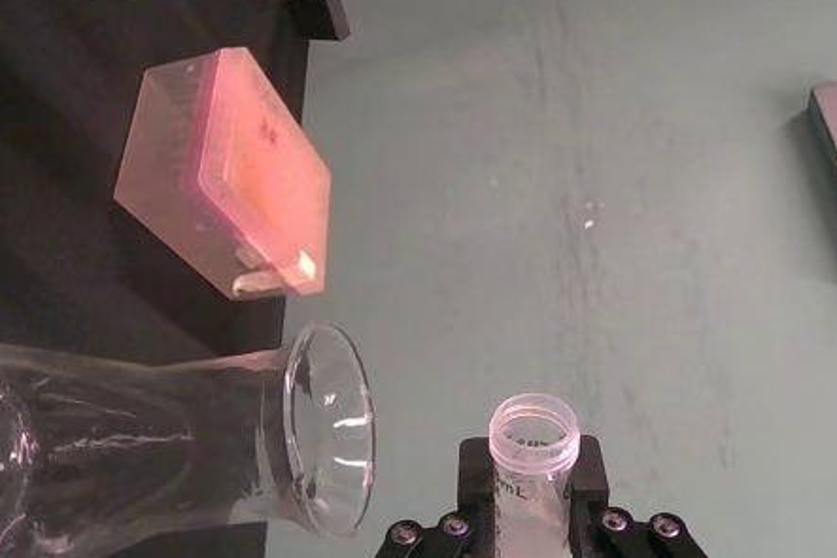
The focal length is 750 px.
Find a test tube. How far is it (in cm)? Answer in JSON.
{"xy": [533, 426], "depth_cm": 15.3}
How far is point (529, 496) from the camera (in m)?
0.15
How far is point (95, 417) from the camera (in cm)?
15.5
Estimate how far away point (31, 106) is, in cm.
29.2
